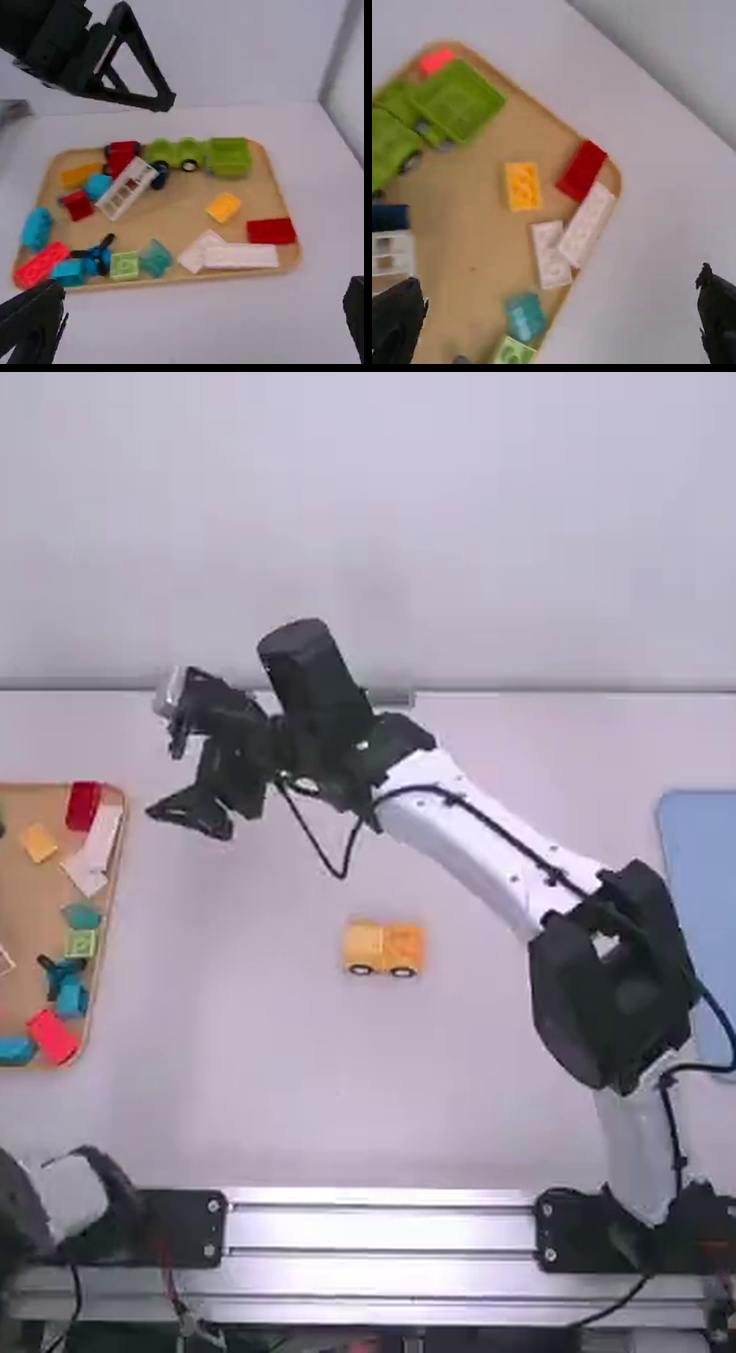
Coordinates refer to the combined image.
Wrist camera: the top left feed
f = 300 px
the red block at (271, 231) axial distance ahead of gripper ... 27.1cm
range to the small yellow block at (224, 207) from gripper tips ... 34.5cm
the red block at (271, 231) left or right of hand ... Right
